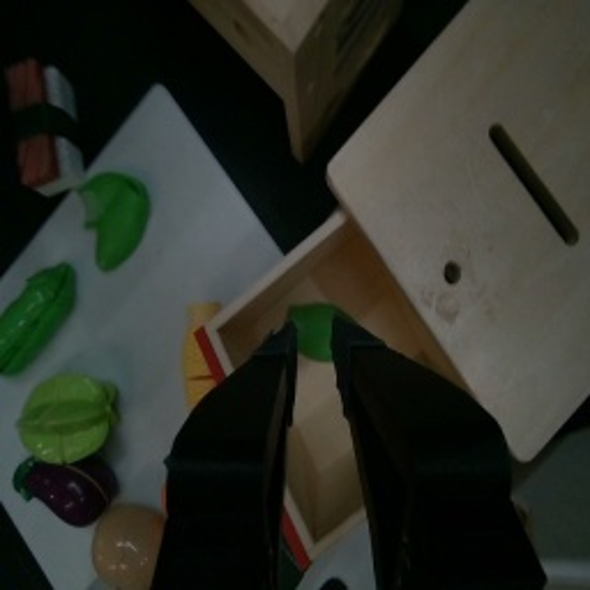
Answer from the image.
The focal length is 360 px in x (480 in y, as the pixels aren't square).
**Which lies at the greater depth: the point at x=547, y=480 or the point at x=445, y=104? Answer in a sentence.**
The point at x=547, y=480 is further.

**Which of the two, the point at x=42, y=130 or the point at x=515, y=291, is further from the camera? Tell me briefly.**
the point at x=42, y=130

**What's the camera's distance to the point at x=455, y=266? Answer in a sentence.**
It's roughly 0.188 m from the lens.

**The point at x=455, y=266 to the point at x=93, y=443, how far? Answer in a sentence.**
It's about 0.264 m.

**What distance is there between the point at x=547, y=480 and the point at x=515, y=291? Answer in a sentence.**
It's about 0.117 m.

